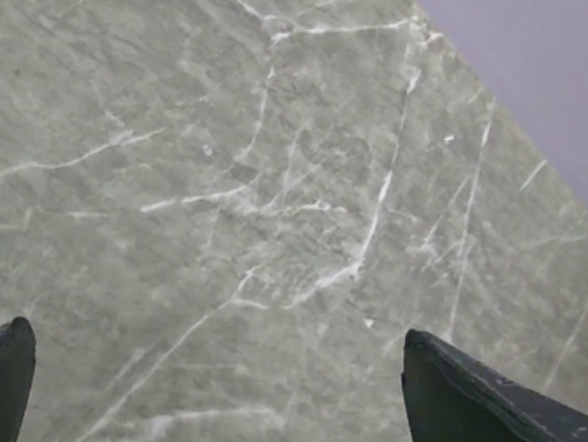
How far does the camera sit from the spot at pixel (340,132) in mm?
510

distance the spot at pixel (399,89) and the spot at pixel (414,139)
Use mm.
44

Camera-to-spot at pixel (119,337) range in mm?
365

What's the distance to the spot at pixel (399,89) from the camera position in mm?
564

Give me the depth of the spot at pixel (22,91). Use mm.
360

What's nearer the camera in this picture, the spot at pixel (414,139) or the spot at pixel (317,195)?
spot at pixel (317,195)

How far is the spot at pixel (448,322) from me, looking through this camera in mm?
543

